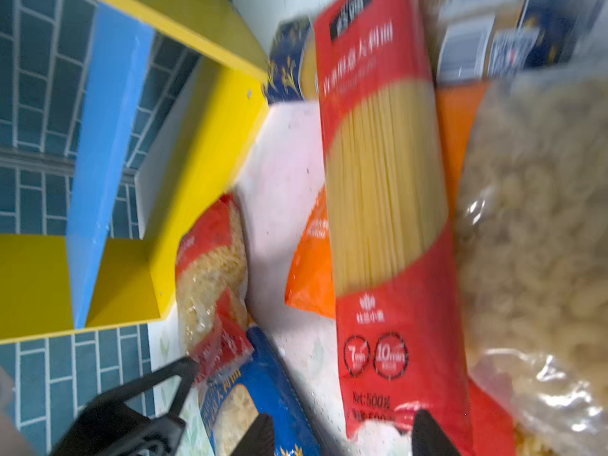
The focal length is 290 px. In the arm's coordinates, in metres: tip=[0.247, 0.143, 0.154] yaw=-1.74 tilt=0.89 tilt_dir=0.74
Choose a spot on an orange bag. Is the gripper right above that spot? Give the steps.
Orange bag: at (309, 290)
Where the gripper would land: (425, 374)
Error right in the picture ≈ -0.129 m
Error up in the picture ≈ 0.028 m
Picture right, in the arm's axes = (cos(yaw), sin(yaw)) = (cos(-1.74), sin(-1.74)) = (-0.168, -0.986)
Picture up, in the arm's axes = (-sin(yaw), cos(yaw)) = (0.986, -0.168)
Move = error right × picture right + error up × picture up = -0.129 × (-0.168, -0.986) + 0.028 × (0.986, -0.168) = (0.049, 0.122) m
Target = tip + move = (0.247, 0.143) + (0.049, 0.122) = (0.296, 0.265) m
Distance to move = √(0.049² + 0.122²) = 0.131 m
Lined up (within 0.02 m)? 0.131 ≥ 0.02, so no
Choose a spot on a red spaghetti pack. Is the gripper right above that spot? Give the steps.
Red spaghetti pack: at (398, 321)
Where the gripper would land: (425, 374)
Error right in the picture ≈ -0.014 m
Error up in the picture ≈ 0.022 m
Picture right, in the arm's axes = (cos(yaw), sin(yaw)) = (cos(-1.74), sin(-1.74)) = (-0.168, -0.986)
Picture up, in the arm's axes = (-sin(yaw), cos(yaw)) = (0.986, -0.168)
Move = error right × picture right + error up × picture up = -0.014 × (-0.168, -0.986) + 0.022 × (0.986, -0.168) = (0.024, 0.010) m
Target = tip + move = (0.247, 0.143) + (0.024, 0.010) = (0.271, 0.153) m
Distance to move = √(0.024² + 0.010²) = 0.026 m
Lined up (within 0.02 m)? 0.026 ≥ 0.02, so no
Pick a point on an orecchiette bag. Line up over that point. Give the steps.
Orecchiette bag: at (601, 220)
Where the gripper would land: (425, 374)
Error right in the picture ≈ 0.063 m
Error up in the picture ≈ 0.067 m
Picture right, in the arm's axes = (cos(yaw), sin(yaw)) = (cos(-1.74), sin(-1.74)) = (-0.168, -0.986)
Picture up, in the arm's axes = (-sin(yaw), cos(yaw)) = (0.986, -0.168)
Move = error right × picture right + error up × picture up = 0.063 × (-0.168, -0.986) + 0.067 × (0.986, -0.168) = (0.055, -0.073) m
Target = tip + move = (0.247, 0.143) + (0.055, -0.073) = (0.302, 0.070) m
Distance to move = √(0.055² + (-0.073)²) = 0.091 m
Lined up before moving (within 0.02 m)? 0.091 ≥ 0.02, so no
